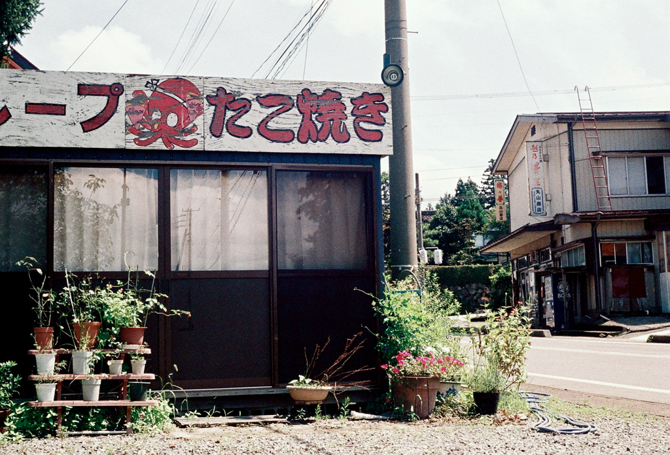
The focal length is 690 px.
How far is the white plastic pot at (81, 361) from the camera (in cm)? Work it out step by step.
Edges: (81, 350), (81, 374)
Physical size ~ 24.0 cm
Size in the image = 374 - 350 = 24 px
Distance from the camera = focal length * physical size / size in the image = 690 * 24.0 / 24 = 690.0 cm
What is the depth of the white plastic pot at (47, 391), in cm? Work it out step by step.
Edges: (35, 384), (56, 384)
Physical size ~ 20.4 cm
Size in the image = 56 - 35 = 21 px
Distance from the camera = focal length * physical size / size in the image = 690 * 20.4 / 21 = 670.3 cm
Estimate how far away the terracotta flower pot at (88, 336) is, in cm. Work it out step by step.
Edges: (72, 324), (101, 324)
Physical size ~ 28.7 cm
Size in the image = 101 - 72 = 29 px
Distance from the camera = focal length * physical size / size in the image = 690 * 28.7 / 29 = 682.9 cm
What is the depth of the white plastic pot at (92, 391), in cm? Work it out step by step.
Edges: (91, 379), (91, 401)
Physical size ~ 21.3 cm
Size in the image = 401 - 379 = 22 px
Distance from the camera = focal length * physical size / size in the image = 690 * 21.3 / 22 = 668.0 cm
